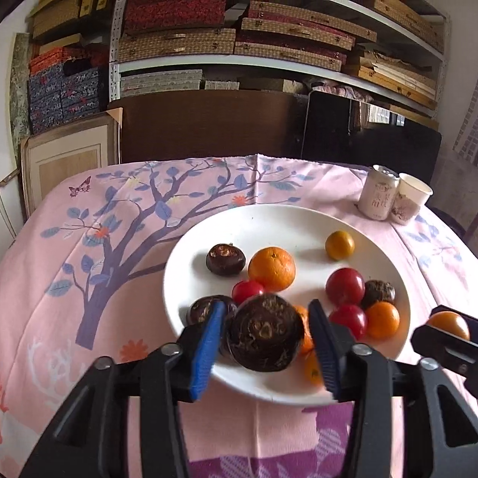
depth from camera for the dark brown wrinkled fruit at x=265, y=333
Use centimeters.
That's 10.7cm.
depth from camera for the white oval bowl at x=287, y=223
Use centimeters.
That's 31.8cm.
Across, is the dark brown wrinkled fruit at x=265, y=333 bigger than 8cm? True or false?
False.
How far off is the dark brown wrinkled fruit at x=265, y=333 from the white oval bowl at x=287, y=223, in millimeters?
Close to 226mm.
